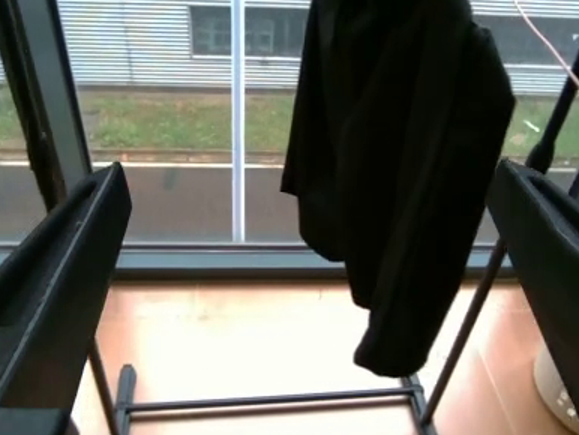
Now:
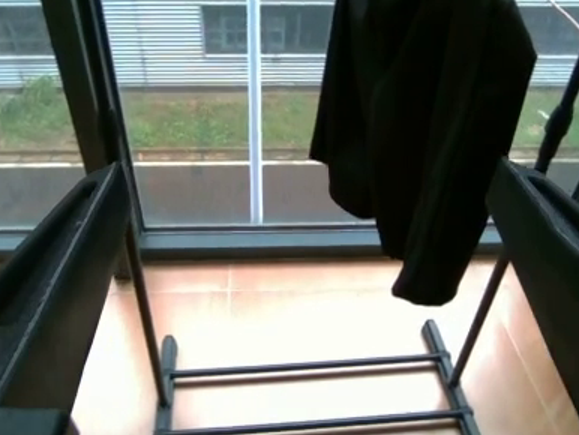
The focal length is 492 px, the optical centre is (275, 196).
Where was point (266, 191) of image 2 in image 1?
[248, 201]
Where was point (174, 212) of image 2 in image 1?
[147, 228]
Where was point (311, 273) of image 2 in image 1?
[292, 296]
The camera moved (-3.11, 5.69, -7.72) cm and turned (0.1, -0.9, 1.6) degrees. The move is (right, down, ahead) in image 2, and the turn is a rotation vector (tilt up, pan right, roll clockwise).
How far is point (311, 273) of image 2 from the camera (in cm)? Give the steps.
Match in image 1: (292, 296)
Lens distortion: small
With the camera's turn undone = (292, 296) rotated by (-0.1, 0.9, -1.6) degrees = (303, 296)
Shift in y = 296 - 273 = 23 px
Pixels from centre = 296 - 196 = 100 px
Depth = (focal length × move down - pixels from centre × move ahead) / shift = (492 × 5.69 - 100 × (-7.72)) / 23 = (2799.48 - (-772)) / 23 = 3571.48 / 23 = 155.3 cm
